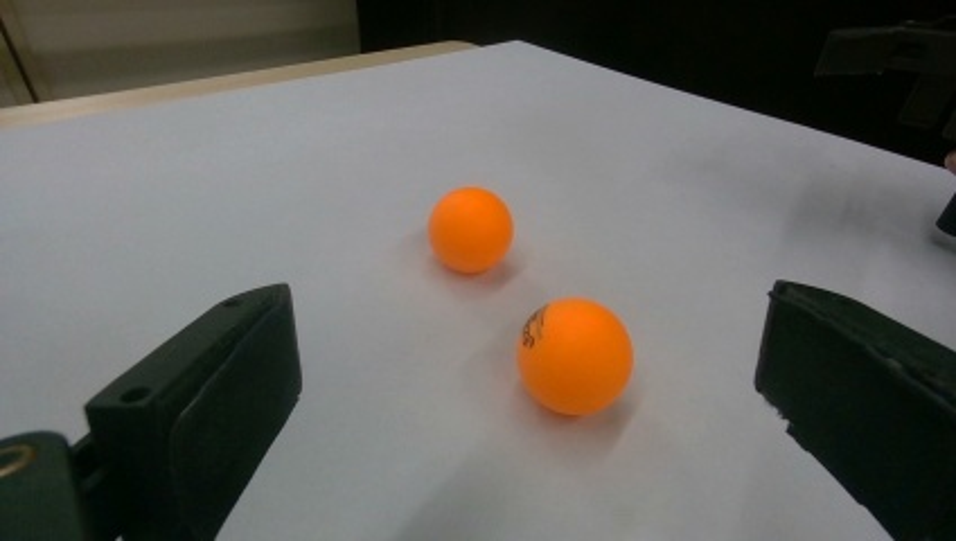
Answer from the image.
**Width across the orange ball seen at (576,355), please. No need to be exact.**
Maybe 0.04 meters.

